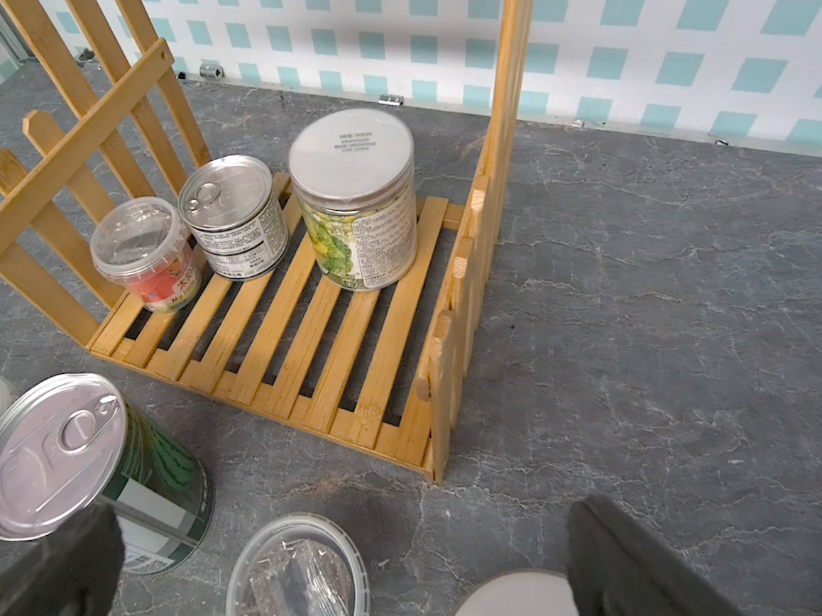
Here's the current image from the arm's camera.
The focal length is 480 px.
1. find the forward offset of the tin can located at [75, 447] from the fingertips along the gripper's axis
0.109 meters from the fingertips.
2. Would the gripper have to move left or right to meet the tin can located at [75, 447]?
It's left for the tin can located at [75, 447].
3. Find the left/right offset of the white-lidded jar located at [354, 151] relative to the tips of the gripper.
Close to 0.006 meters to the right.
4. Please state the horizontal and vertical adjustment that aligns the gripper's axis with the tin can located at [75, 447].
It's 0.132 meters to the left and 0.089 meters down in the gripper's frame.
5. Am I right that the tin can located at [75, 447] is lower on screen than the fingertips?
No.
